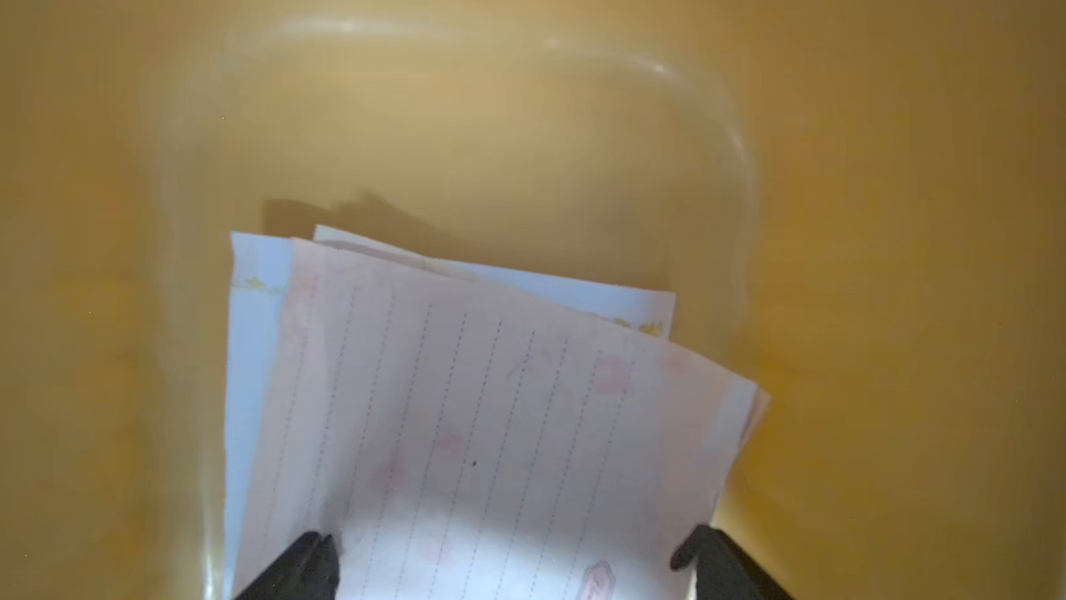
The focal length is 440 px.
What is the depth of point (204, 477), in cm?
10.3
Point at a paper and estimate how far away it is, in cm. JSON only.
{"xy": [505, 442], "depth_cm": 10.4}
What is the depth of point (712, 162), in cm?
10.7
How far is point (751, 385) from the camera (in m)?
0.108
